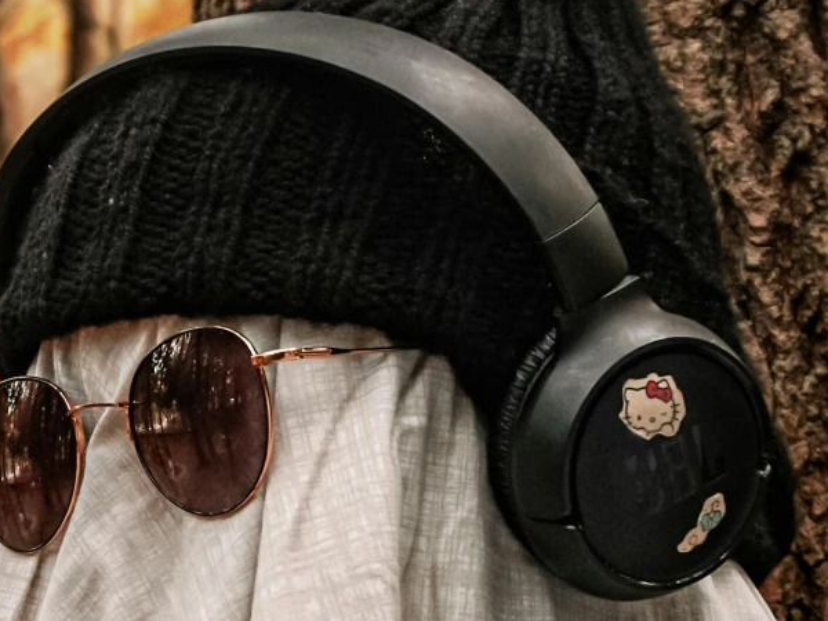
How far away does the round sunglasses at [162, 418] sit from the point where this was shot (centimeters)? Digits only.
57.9
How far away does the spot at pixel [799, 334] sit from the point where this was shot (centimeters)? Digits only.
81.4
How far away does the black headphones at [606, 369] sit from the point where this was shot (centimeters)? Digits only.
55.4
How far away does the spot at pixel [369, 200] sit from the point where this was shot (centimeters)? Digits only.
57.9
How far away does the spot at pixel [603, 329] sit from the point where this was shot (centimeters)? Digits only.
56.4
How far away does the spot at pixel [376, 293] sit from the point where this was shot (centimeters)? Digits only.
57.4
